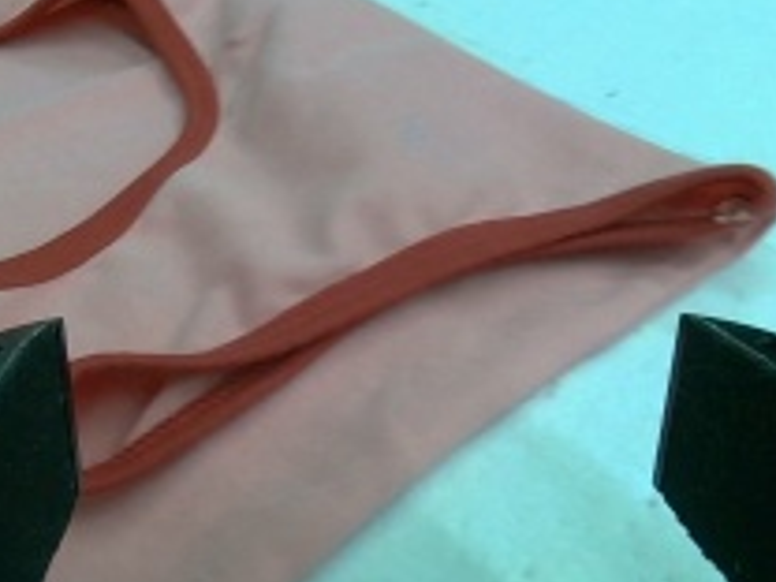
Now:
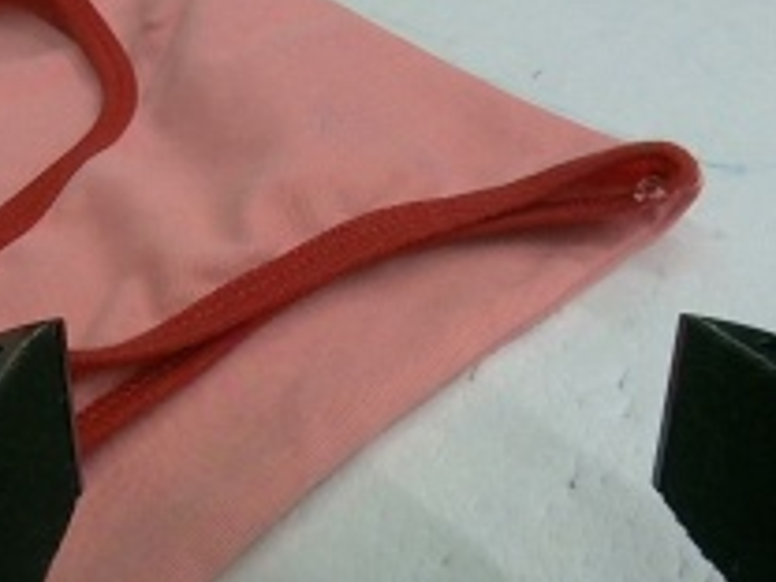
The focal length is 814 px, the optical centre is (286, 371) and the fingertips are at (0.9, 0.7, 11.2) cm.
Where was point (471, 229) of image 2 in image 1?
[552, 248]
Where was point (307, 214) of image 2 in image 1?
[391, 229]
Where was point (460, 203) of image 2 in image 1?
[540, 221]
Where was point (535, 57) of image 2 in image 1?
[610, 78]
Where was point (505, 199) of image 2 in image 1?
[585, 219]
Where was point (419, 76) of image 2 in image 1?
[497, 95]
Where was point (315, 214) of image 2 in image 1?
[398, 229]
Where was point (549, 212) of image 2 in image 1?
[629, 233]
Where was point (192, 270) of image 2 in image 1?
[278, 281]
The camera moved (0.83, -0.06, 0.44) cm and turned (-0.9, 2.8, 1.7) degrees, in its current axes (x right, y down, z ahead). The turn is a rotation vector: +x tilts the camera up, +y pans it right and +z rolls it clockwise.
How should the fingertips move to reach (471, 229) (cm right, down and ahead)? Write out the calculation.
Match in image 1: (552, 248)
Lens distortion: small
Without the rotation = (552, 248) rotated by (0.9, -2.8, -1.7) degrees = (505, 230)
Disparity in x = 505 - 471 = 34 px
Pixels from centre = 505 - 286 = 219 px
Depth = (focal length * move right - pixels from centre * move ahead) / disparity = (814 * 0.83 - 219 * 0.44) / 34 = (675.62 - 96.36) / 34 = 579.26 / 34 = 17.0 cm
Right of the camera = (x - centre x) * depth / focal length = (471 - 286) * 17.0 / 814 = 3.9 cm
Down from the camera = (y - centre y) * depth / focal length = (229 - 371) * 17.0 / 814 = -3.0 cm
Offset = (right, down, depth) - fingertips = (3.9, -3.0, 17.0) - (0.9, 0.7, 11.2) = (3.0, -3.7, 5.8) cm
Between the fingers? no
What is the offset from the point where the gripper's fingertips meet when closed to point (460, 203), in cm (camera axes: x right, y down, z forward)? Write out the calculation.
Match in image 1: (540, 221)
Lens distortion: small
Without the rotation = (540, 221) rotated by (0.9, -2.8, -1.7) degrees = (493, 203)
Disparity in x = 493 - 460 = 33 px
Pixels from centre = 493 - 286 = 207 px
Depth = (focal length * move right - pixels from centre * move ahead) / disparity = (814 * 0.83 - 207 * 0.44) / 33 = (675.62 - 91.08) / 33 = 584.54 / 33 = 17.7 cm
Right of the camera = (x - centre x) * depth / focal length = (460 - 286) * 17.7 / 814 = 3.8 cm
Down from the camera = (y - centre y) * depth / focal length = (203 - 371) * 17.7 / 814 = -3.7 cm
Offset = (right, down, depth) - fingertips = (3.8, -3.7, 17.7) - (0.9, 0.7, 11.2) = (2.9, -4.4, 6.5) cm
Between the fingers? no
